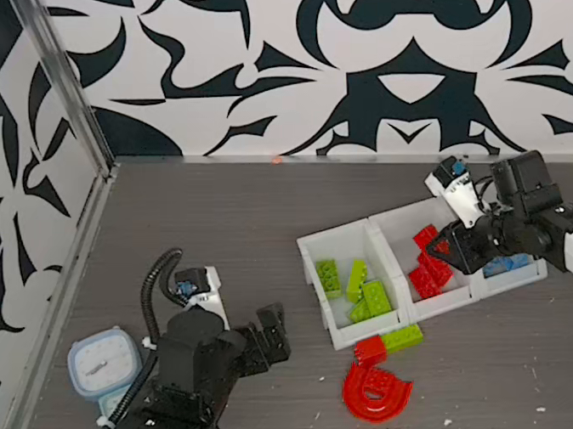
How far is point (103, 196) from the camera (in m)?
1.227
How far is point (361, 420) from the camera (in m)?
0.907
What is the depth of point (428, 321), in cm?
98.9
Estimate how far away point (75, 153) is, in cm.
122.7
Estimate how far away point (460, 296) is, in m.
1.006
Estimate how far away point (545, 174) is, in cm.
75.9
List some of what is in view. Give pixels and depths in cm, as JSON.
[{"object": "lone green lego brick", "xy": [327, 268], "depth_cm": 104.4}]
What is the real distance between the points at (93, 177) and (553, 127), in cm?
90.9
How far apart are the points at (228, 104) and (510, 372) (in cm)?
68.7
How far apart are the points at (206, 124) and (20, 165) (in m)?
0.332
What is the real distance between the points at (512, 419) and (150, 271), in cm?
56.2
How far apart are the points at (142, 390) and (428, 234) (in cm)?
44.3
